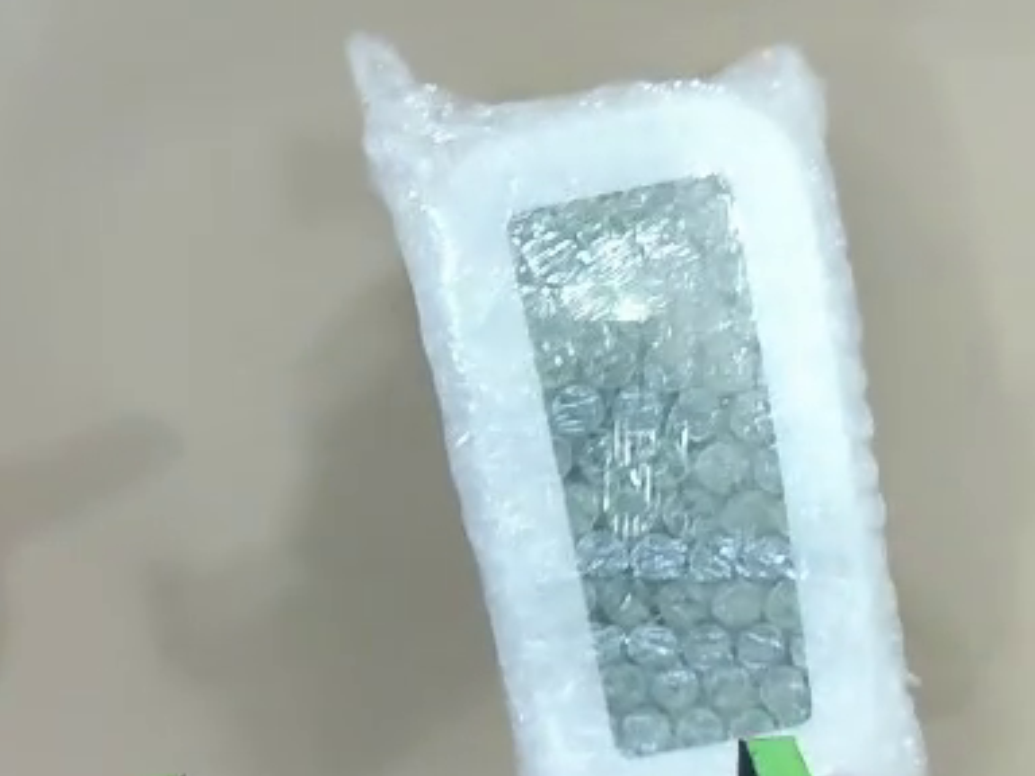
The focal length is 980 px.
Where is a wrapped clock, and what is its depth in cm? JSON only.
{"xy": [650, 427], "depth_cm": 17.4}
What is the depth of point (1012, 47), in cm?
19.7
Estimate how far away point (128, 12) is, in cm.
21.9
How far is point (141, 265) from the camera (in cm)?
23.4
